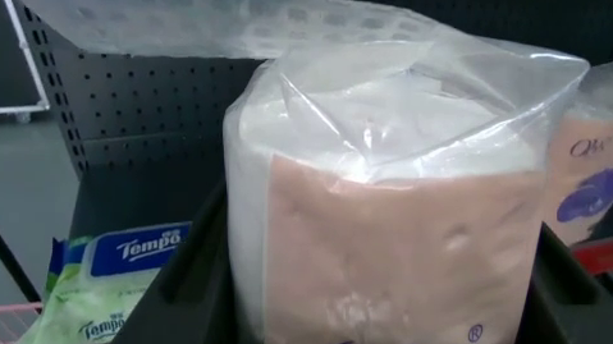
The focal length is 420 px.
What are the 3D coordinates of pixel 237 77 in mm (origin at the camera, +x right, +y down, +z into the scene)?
(-95, -131, 591)

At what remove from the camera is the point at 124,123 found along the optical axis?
587 mm

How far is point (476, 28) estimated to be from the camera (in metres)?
0.627

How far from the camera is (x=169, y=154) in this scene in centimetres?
62.0

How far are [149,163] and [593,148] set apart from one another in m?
0.562

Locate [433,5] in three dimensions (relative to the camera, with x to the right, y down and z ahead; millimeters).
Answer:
(182, -238, 598)

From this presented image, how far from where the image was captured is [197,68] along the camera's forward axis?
22.58 inches

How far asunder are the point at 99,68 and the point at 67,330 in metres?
0.334

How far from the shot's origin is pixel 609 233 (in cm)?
56.4

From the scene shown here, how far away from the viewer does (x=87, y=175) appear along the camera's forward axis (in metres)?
0.586

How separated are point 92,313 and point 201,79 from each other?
333 millimetres

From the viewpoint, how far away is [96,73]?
0.548 meters

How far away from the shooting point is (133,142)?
603mm

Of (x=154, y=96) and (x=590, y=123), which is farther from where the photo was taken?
(x=154, y=96)

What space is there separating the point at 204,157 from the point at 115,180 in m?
0.123
